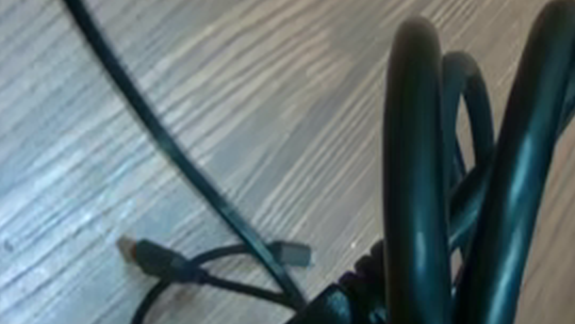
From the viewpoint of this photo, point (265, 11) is 402 millimetres away.
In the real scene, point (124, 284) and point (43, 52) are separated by 122 millimetres, point to point.
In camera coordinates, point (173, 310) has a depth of 361 millimetres.
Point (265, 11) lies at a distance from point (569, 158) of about 212 millimetres.
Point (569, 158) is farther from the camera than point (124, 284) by 65 millimetres.
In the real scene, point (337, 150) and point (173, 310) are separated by 117 millimetres, point to point.
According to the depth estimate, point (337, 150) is 394 millimetres from the camera.
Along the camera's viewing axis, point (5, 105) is 365 millimetres out.
